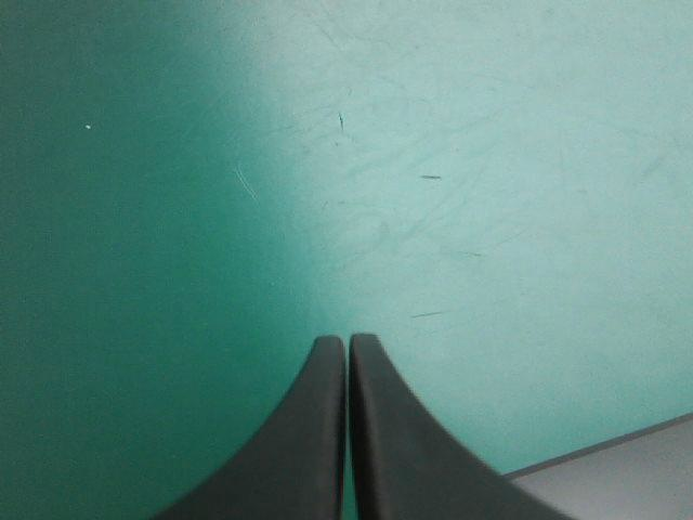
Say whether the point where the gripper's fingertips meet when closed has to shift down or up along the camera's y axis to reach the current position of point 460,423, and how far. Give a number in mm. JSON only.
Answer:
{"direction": "down", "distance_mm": 46}

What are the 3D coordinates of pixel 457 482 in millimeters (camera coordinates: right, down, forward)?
(14, 30, 65)

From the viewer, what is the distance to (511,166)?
248mm

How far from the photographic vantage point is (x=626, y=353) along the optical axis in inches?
8.84

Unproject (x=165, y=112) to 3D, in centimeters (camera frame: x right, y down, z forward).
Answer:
(-8.6, -5.9, 26.1)

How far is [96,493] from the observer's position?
0.218m

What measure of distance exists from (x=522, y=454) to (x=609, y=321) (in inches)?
2.62

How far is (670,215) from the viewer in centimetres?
23.9

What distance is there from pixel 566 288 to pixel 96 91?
0.782ft

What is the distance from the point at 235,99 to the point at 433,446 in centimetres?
22.0

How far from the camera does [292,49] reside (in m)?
0.268

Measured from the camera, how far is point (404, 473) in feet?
0.221

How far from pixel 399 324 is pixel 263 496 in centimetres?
17.3

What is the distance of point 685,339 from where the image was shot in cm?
22.5

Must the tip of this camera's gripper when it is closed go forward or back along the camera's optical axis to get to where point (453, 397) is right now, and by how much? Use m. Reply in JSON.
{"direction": "forward", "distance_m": 0.103}

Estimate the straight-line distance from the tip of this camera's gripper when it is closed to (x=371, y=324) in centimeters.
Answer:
11.3

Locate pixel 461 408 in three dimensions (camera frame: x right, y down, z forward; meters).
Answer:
(0.049, 0.072, 0.222)

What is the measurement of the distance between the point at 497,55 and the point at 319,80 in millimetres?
87

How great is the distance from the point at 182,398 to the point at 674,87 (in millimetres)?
264

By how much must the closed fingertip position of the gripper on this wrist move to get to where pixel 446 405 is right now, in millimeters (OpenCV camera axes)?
(41, 40, 102)

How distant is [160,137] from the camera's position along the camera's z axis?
0.258 meters

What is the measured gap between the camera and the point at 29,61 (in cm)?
27.0
